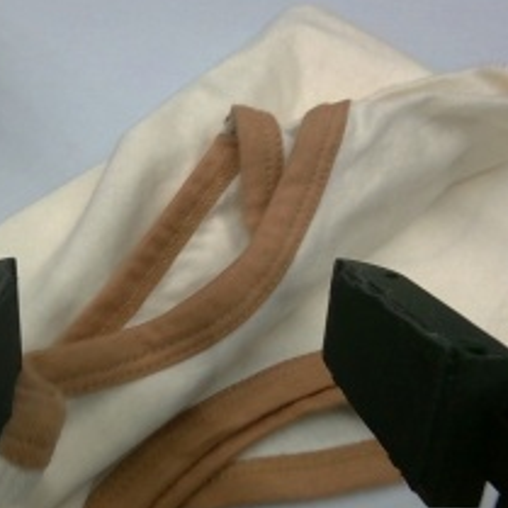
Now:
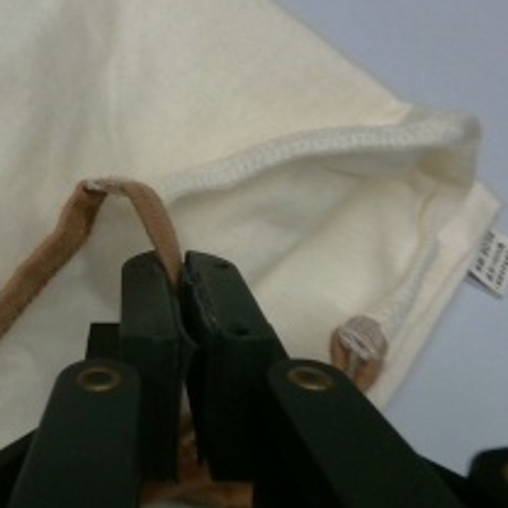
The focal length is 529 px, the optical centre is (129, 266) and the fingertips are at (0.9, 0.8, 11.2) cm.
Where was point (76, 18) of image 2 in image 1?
[275, 79]
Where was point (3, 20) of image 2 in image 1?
[228, 81]
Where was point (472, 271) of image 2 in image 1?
out of view
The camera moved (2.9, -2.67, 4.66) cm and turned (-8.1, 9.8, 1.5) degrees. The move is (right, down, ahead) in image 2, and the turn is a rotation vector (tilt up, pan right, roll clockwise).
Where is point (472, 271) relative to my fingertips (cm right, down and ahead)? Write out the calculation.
Match in image 1: out of view, so can't triangulate
Depth by eye ≈ 14.0 cm
Right of the camera = (x − centre x) × depth / focal length = (472 − 129) × 14.0 / 529 = 9.1 cm
Down from the camera = (y − centre y) × depth / focal length = (271 − 266) × 14.0 / 529 = 0.1 cm
Offset = (right, down, depth) − fingertips = (9.1, 0.1, 14.0) − (0.9, 0.8, 11.2) = (8.2, -0.7, 2.8) cm
Would closing now pinch that exact spot? no
